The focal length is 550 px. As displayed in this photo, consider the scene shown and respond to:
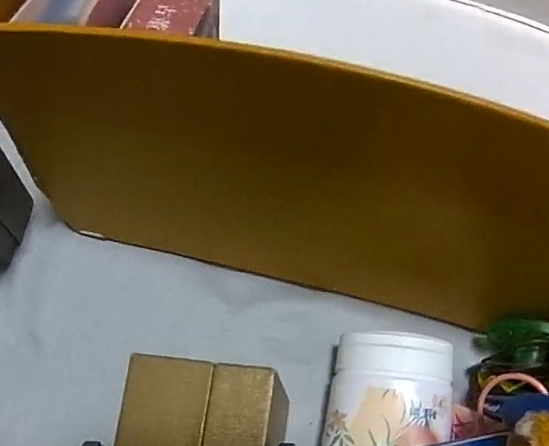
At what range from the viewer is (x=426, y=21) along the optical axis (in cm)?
31.1

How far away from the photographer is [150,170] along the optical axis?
0.17 m

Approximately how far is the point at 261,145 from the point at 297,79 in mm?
29

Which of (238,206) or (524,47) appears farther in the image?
(524,47)

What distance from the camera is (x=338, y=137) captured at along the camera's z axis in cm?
14.3

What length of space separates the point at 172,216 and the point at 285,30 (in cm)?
15.1

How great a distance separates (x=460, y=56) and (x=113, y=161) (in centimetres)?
21.6

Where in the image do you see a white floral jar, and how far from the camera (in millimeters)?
[387,396], 177 millimeters

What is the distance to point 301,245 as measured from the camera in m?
0.20

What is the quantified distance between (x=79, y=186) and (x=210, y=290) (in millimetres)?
67

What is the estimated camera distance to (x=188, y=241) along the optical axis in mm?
211

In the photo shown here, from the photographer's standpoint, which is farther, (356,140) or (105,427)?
(105,427)

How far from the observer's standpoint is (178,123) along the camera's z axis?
15.2 cm

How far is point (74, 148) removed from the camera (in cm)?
17.1

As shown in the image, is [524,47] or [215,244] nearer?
[215,244]

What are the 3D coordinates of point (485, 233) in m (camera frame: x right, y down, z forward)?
(0.065, 0.001, 0.162)

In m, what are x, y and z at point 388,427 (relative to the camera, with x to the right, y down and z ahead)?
(0.039, 0.066, 0.172)

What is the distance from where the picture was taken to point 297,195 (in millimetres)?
170
